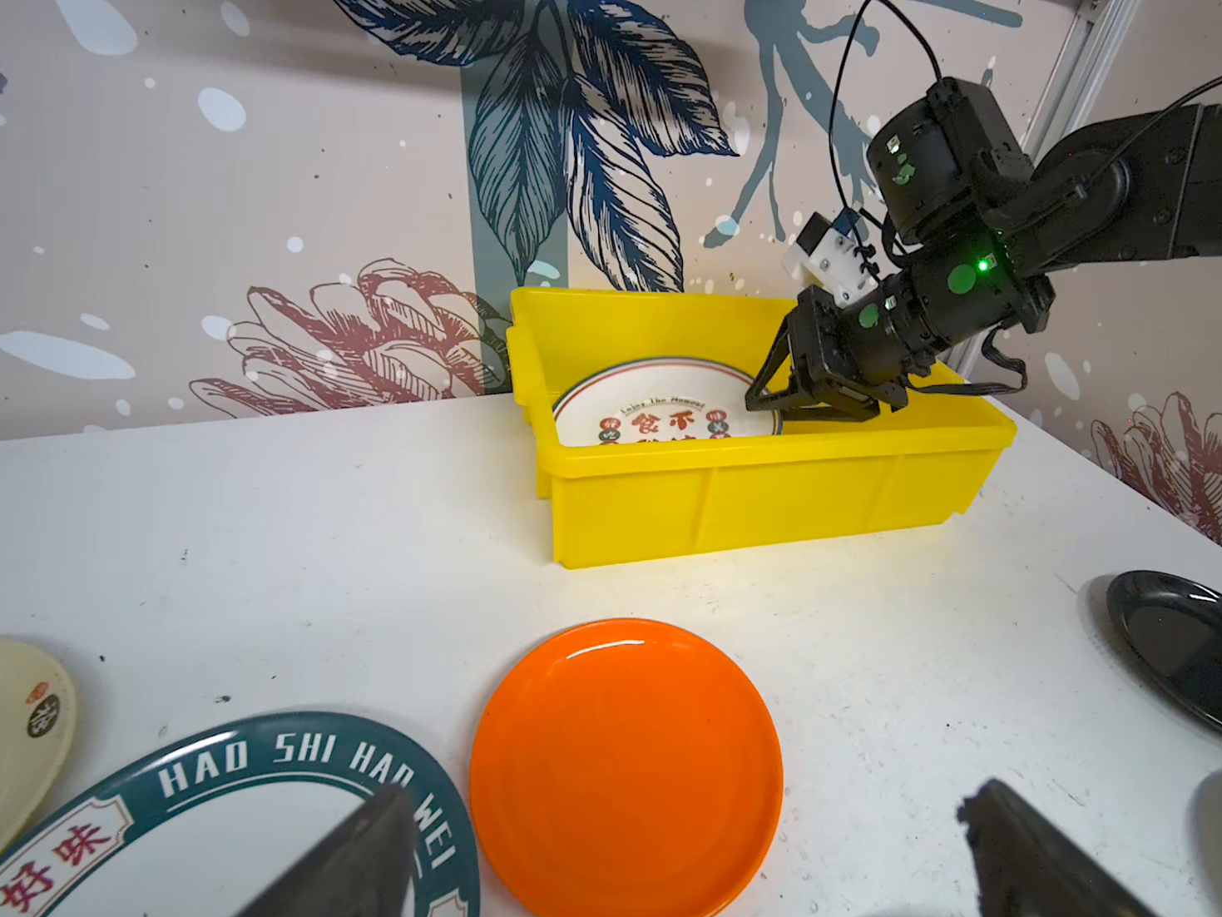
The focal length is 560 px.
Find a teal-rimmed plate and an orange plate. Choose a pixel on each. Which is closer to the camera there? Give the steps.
Teal-rimmed plate: pixel (123, 882), depth ≈ 21.6 cm
Orange plate: pixel (628, 746), depth ≈ 29.2 cm
Depths: 21.6 < 29.2
Answer: teal-rimmed plate
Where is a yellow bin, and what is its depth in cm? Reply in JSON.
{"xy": [645, 501], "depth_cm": 36.3}
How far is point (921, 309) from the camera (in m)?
0.347
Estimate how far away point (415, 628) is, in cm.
32.9
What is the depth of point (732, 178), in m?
0.555
